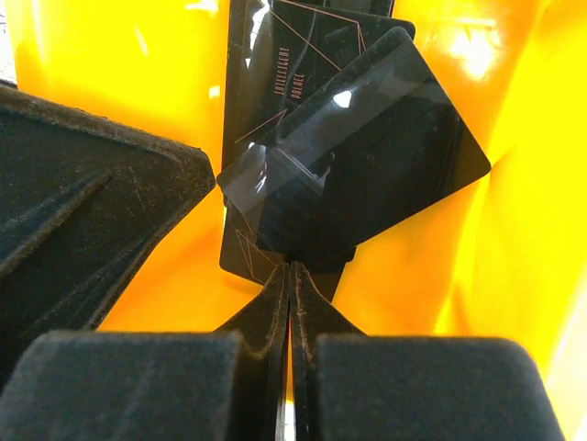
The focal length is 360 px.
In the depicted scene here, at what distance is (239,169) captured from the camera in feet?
0.447

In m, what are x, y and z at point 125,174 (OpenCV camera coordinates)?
(-0.039, -0.012, 0.083)

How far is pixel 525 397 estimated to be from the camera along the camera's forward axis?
0.099ft

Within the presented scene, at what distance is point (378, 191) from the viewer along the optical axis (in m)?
0.126

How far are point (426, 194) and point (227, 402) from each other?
4.20 inches

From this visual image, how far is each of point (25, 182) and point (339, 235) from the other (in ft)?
0.324

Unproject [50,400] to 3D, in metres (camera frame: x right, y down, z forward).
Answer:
(-0.020, 0.015, 0.030)

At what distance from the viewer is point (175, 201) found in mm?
99

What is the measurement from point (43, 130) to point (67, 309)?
3.7cm

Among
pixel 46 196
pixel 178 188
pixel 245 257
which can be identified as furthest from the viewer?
pixel 245 257

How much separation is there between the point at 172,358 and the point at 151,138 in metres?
0.068

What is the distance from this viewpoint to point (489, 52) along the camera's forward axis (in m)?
0.110

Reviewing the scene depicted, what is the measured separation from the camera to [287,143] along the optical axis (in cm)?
12.8

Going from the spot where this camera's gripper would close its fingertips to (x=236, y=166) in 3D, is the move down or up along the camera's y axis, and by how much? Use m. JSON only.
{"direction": "up", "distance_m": 0.041}

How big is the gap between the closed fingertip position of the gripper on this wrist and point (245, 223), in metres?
0.027

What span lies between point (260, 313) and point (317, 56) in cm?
8.3

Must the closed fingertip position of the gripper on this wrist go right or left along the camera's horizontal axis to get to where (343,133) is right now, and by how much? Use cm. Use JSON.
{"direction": "right", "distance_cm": 1.8}

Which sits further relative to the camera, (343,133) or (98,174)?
(343,133)

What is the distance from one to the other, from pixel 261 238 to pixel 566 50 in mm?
114

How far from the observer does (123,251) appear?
88 mm

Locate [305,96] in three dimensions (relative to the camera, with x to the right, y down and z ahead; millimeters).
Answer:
(4, -43, 121)

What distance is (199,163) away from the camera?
103 millimetres

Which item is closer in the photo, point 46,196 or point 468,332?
point 46,196

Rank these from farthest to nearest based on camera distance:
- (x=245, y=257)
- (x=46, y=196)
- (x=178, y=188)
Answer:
(x=245, y=257)
(x=178, y=188)
(x=46, y=196)

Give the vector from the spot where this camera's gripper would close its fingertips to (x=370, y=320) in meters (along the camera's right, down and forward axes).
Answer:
(0.034, 0.021, 0.005)

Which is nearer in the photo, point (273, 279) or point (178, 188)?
point (178, 188)

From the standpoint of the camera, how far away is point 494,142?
118mm
